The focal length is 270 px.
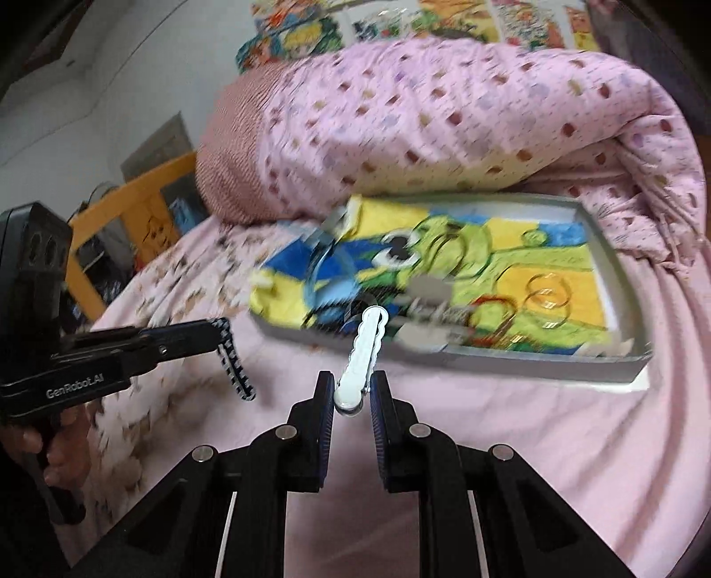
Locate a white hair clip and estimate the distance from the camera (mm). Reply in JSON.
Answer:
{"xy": [362, 355], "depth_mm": 131}

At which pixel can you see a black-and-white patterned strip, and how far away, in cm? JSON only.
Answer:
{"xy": [233, 355], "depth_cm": 15.6}

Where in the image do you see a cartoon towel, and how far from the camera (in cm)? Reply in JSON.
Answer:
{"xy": [556, 266], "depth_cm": 21.9}

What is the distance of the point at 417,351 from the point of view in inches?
6.56

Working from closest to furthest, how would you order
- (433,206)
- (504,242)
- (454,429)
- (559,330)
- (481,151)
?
(454,429), (559,330), (481,151), (504,242), (433,206)

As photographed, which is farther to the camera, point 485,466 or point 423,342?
point 423,342

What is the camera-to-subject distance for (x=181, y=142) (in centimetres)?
109.3

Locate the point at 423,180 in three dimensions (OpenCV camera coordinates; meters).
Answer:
(0.092, -0.163, 0.309)

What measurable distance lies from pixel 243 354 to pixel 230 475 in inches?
7.85

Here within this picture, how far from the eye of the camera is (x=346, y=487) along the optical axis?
0.140m

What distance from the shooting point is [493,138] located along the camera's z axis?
22.0cm

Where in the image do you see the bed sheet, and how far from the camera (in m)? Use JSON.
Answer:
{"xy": [487, 440], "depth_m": 0.136}

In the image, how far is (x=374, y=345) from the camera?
13.6 cm

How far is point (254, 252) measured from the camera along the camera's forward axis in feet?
1.401

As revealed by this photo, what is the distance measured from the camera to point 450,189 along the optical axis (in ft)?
1.036

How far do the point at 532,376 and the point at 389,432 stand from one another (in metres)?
0.135

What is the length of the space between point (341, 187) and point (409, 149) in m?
0.118

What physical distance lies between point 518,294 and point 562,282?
0.053 m

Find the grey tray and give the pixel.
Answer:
(613,266)

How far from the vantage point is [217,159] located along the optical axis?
0.415 metres

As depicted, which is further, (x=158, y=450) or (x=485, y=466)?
(x=158, y=450)

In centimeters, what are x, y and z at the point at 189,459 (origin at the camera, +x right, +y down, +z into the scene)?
(-4.7, 4.4, 6.2)
